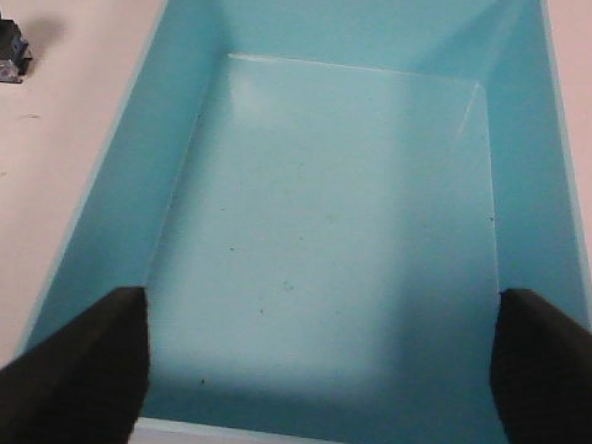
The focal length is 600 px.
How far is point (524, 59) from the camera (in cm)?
39.4
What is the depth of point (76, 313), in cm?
28.2
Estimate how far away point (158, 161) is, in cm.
37.2
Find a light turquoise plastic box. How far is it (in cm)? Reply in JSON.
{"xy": [334, 169], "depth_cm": 42.2}
